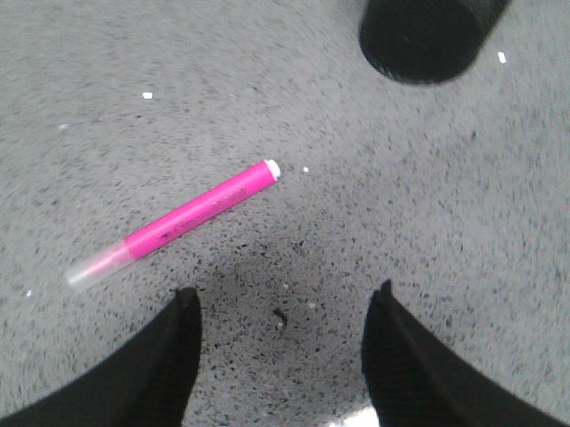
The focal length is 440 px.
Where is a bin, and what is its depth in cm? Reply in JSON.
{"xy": [426, 34], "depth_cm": 25.3}
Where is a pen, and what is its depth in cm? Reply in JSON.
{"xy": [191, 216], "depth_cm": 25.2}
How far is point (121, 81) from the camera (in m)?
0.30
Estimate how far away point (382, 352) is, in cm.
9.8
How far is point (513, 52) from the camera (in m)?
0.30
